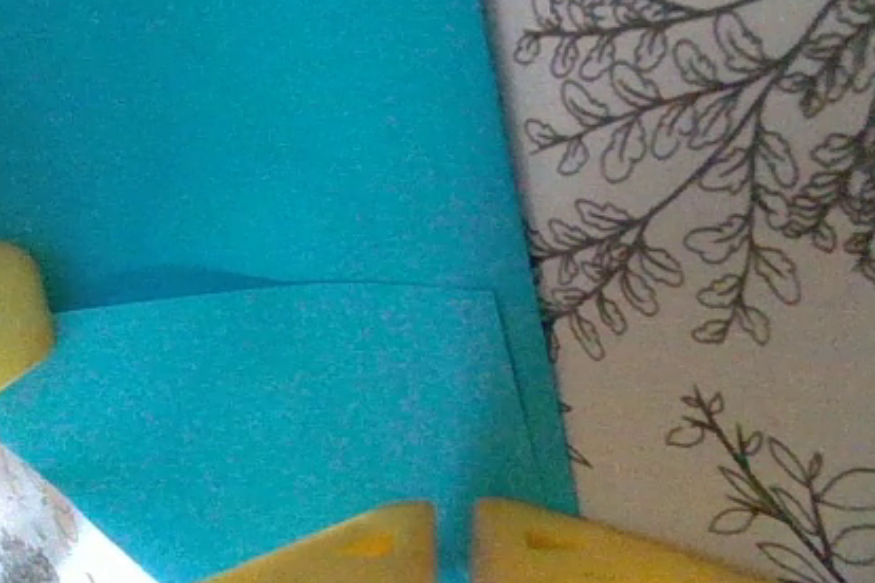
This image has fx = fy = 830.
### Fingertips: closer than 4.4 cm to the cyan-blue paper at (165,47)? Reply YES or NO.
NO

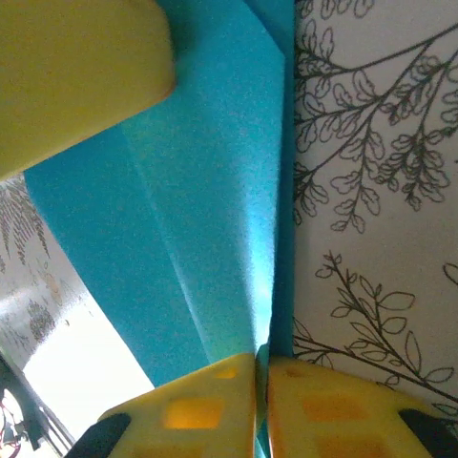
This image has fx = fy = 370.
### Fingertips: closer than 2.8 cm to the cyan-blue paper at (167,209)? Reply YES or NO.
NO

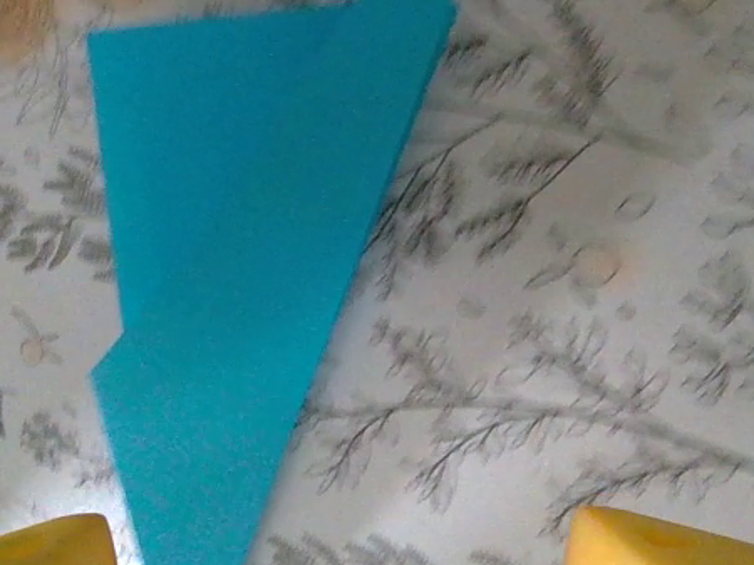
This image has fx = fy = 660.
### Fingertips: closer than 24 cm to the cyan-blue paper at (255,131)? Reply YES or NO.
YES

